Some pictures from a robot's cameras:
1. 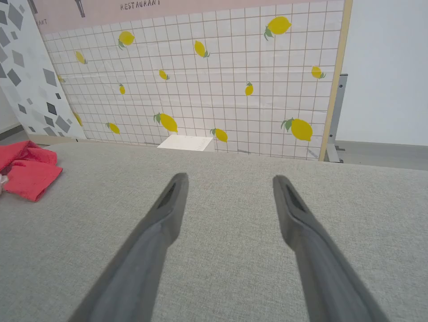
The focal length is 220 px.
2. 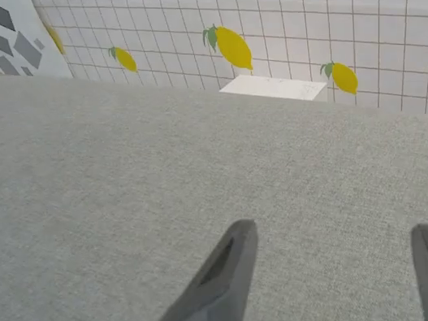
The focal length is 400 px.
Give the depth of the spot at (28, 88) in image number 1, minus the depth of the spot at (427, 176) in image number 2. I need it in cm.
102.1 centimetres
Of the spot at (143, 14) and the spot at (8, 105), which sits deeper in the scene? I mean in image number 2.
the spot at (143, 14)
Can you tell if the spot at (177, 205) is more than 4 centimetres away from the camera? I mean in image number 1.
yes
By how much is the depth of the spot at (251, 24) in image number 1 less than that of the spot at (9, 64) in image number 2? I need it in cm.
73.5 centimetres
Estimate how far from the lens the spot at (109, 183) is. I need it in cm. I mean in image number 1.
37.3 centimetres
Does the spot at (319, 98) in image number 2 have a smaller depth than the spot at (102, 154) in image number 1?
no
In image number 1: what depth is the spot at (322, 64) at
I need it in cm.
69.9 centimetres
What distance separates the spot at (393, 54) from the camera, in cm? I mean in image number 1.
75.9 centimetres
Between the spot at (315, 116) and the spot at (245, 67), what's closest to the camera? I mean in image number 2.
the spot at (315, 116)
